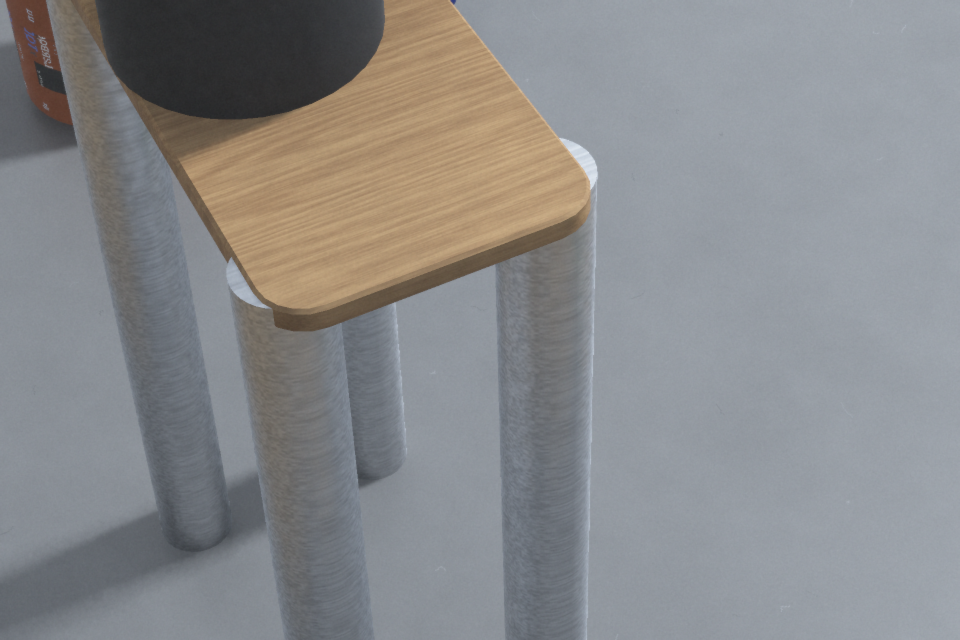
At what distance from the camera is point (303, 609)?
1.975ft

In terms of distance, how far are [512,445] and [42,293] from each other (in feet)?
1.115

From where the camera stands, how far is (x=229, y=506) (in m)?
0.795

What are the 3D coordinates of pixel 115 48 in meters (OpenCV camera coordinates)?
(-0.095, -0.070, 0.557)

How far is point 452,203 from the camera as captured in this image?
0.532m

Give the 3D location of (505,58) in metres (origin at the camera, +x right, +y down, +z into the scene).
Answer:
(0.012, -0.119, 0.977)

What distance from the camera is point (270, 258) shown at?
520mm

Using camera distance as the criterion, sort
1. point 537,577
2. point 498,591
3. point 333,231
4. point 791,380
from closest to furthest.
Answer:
point 333,231 → point 537,577 → point 498,591 → point 791,380

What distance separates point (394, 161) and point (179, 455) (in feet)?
0.792

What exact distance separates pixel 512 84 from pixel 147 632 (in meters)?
0.299

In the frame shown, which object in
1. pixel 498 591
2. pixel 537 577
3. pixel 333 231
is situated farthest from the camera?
pixel 498 591

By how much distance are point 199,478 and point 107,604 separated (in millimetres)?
60

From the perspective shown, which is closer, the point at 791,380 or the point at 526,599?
the point at 526,599

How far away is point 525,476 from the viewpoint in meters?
0.611

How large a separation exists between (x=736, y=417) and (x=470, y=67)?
0.301m

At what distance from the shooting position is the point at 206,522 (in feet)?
2.566

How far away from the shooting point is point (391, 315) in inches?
29.80

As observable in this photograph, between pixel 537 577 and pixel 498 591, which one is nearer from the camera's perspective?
pixel 537 577

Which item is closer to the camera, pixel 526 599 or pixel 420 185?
pixel 420 185

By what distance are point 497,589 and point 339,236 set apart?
282 millimetres

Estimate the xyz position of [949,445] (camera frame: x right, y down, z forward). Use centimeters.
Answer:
(17.9, 4.8, 81.8)

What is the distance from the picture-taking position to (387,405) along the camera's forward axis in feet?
2.578

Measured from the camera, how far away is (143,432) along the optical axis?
75.0cm
